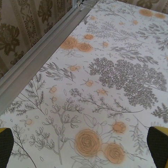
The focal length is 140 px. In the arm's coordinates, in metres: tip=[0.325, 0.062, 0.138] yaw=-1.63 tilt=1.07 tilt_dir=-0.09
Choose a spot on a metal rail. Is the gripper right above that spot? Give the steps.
Metal rail: pixel (23, 79)
Going straight down, the gripper lands at: (74, 158)
Error right in the image ~ -0.100 m
Error up in the image ~ 0.135 m
Image right, in the arm's axes = (cos(yaw), sin(yaw)) = (cos(-1.63), sin(-1.63)) = (-0.059, -0.998)
Image up, in the arm's axes = (-sin(yaw), cos(yaw)) = (0.998, -0.059)
Move = error right * image right + error up * image up = -0.100 * (-0.059, -0.998) + 0.135 * (0.998, -0.059) = (0.141, 0.092) m
Target = tip + move = (0.325, 0.062) + (0.141, 0.092) = (0.466, 0.154) m
Length of the move = sqrt(0.141**2 + 0.092**2) = 0.168 m
Lined up (within 0.02 m)? 0.168 >= 0.02, so no
